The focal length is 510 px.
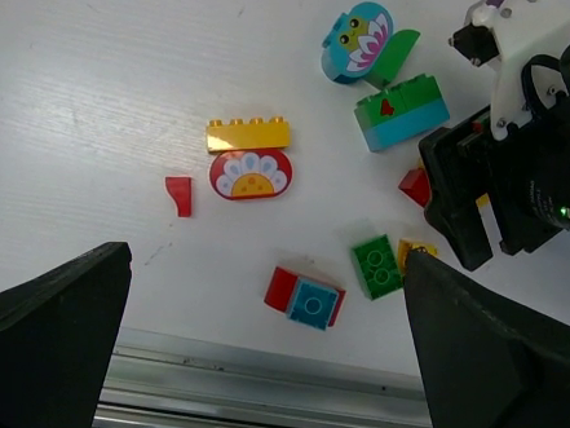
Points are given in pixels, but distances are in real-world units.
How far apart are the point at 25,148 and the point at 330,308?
10.61 inches

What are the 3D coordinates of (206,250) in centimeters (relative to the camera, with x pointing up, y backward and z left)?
(-3.0, -41.9, 6.5)

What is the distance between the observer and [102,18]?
397 mm

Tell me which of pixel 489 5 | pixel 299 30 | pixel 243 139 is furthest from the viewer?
pixel 299 30

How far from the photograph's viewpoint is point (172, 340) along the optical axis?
42.2 centimetres

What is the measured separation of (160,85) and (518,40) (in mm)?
264

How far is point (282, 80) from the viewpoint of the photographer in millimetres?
419

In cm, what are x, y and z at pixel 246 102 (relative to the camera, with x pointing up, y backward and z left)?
(9.2, -41.6, 3.2)

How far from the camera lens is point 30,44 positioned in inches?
15.38

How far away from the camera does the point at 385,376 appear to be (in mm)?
451

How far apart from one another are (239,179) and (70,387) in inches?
11.22

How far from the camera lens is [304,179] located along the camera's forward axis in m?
0.43

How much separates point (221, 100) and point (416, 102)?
158 millimetres

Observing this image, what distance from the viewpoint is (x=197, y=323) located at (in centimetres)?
42.2

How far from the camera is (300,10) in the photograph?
418mm

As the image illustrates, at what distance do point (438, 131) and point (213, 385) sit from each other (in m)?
0.28

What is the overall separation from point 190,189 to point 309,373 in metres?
0.19

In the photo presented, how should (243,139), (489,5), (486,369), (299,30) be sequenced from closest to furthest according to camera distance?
(486,369), (489,5), (243,139), (299,30)

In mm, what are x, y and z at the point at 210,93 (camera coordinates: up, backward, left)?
(98, -412, 61)

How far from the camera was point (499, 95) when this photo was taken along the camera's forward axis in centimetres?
28.7

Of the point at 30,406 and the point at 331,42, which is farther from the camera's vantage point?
the point at 331,42

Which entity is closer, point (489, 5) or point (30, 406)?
point (30, 406)

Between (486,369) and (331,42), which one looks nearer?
(486,369)
